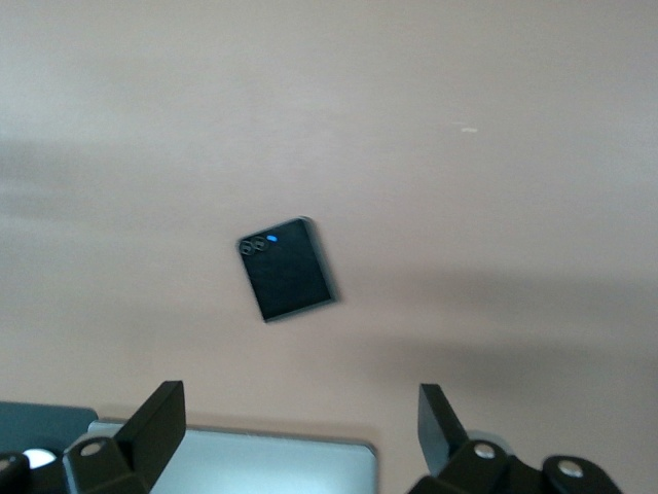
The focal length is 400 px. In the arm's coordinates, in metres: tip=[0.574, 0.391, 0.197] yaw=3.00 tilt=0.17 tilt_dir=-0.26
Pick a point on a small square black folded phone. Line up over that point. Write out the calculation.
Small square black folded phone: pixel (285, 269)
Spot straight below the gripper: (355, 292)
Offset right in the image ≈ -0.063 m
Offset up in the image ≈ 0.022 m
Image right, in the arm's axes = (cos(yaw), sin(yaw)) = (cos(3.00), sin(3.00)) = (-0.990, 0.141)
Image up, in the arm's axes = (-sin(yaw), cos(yaw)) = (-0.141, -0.990)
Move = offset right × image right + offset up × image up = -0.063 × (-0.990, 0.141) + 0.022 × (-0.141, -0.990) = (0.059, -0.031) m
New position = tip + move = (0.574, 0.391) + (0.059, -0.031) = (0.633, 0.360) m
Length of the move = √(0.059² + (-0.031)²) = 0.067 m
Lined up before moving (within 0.02 m)? 0.067 ≥ 0.02, so no
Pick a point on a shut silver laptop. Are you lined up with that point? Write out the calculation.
Shut silver laptop: pixel (226, 464)
Spot straight below the gripper: (355, 292)
Offset right in the image ≈ -0.130 m
Offset up in the image ≈ -0.175 m
Image right, in the arm's axes = (cos(yaw), sin(yaw)) = (cos(3.00), sin(3.00)) = (-0.990, 0.141)
Image up, in the arm's axes = (-sin(yaw), cos(yaw)) = (-0.141, -0.990)
Move = offset right × image right + offset up × image up = -0.130 × (-0.990, 0.141) + (-0.175) × (-0.141, -0.990) = (0.153, 0.155) m
New position = tip + move = (0.574, 0.391) + (0.153, 0.155) = (0.727, 0.546) m
Length of the move = √(0.153² + 0.155²) = 0.218 m
Lined up (within 0.02 m)? 0.218 ≥ 0.02, so no
